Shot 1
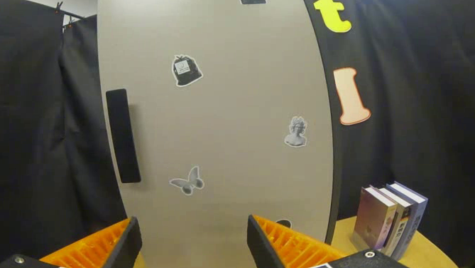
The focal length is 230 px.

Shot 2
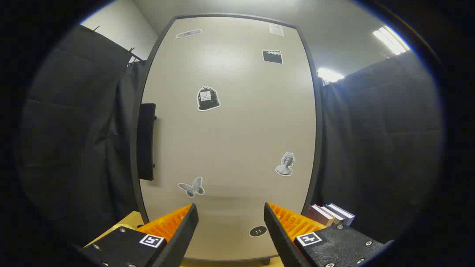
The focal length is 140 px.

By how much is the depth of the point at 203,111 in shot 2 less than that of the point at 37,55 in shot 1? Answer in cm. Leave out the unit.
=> 44.5
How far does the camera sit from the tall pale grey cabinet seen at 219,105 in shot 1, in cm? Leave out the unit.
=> 32.0
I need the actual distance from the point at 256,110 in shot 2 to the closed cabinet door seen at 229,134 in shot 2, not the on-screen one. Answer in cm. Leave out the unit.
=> 9.1
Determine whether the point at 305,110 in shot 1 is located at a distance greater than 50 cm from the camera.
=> No
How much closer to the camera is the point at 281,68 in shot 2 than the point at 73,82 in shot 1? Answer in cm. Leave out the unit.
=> 55.5
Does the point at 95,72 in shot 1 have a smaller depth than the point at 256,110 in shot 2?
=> No
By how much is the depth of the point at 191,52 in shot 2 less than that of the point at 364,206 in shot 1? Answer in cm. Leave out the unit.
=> 23.9
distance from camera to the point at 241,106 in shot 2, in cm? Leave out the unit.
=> 32.7
